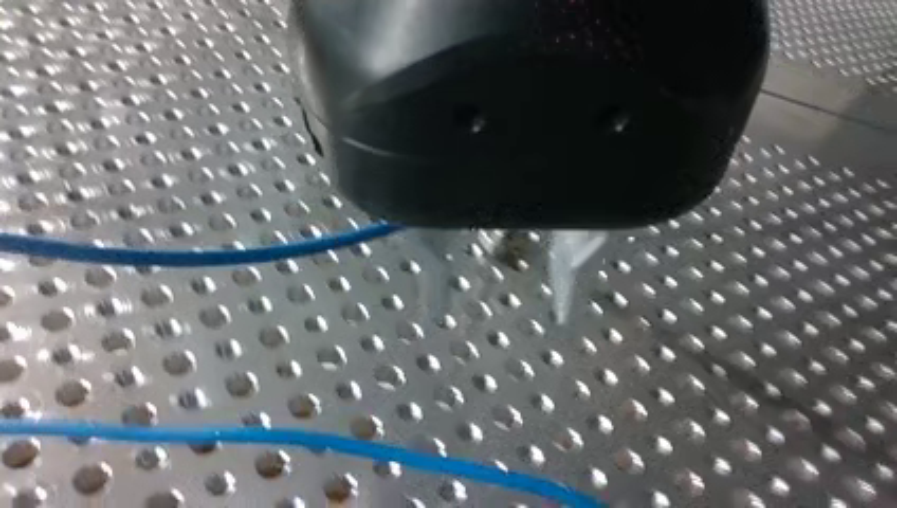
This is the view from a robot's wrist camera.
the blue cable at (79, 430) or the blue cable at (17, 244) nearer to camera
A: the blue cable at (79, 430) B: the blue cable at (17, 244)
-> A
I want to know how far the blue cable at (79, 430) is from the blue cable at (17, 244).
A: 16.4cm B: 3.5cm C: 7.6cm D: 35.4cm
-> C
